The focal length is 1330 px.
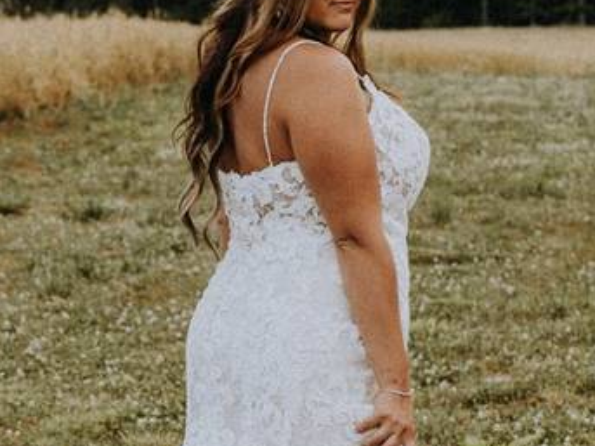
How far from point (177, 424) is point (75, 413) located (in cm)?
82

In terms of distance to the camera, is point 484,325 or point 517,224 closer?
point 484,325

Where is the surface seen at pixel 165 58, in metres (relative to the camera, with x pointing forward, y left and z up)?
(35.59, 3.56, 4.45)

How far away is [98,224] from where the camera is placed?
17.8 m

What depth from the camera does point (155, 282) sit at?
47.9ft

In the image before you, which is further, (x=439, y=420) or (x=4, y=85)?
(x=4, y=85)

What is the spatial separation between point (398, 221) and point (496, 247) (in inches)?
440

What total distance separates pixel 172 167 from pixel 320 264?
58.3 ft

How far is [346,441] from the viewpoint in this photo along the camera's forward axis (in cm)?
458

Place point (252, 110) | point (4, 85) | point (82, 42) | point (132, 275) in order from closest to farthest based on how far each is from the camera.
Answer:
1. point (252, 110)
2. point (132, 275)
3. point (4, 85)
4. point (82, 42)

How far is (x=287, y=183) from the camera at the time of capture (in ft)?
15.0

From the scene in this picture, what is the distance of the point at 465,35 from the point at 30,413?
63507mm

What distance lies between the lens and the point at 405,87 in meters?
35.8

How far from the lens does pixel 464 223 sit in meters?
17.1

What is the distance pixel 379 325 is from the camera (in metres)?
4.48

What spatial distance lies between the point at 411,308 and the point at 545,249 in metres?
3.23

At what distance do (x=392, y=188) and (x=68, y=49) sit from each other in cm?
2692

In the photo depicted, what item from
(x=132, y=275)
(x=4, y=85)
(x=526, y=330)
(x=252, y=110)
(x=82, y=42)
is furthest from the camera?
(x=82, y=42)

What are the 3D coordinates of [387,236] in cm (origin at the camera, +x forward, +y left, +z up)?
(460, -31, -5)

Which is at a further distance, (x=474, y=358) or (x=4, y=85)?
(x=4, y=85)

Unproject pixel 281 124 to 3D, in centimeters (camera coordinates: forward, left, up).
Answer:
(447, 5, 33)

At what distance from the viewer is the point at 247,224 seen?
471cm

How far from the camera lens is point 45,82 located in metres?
27.7
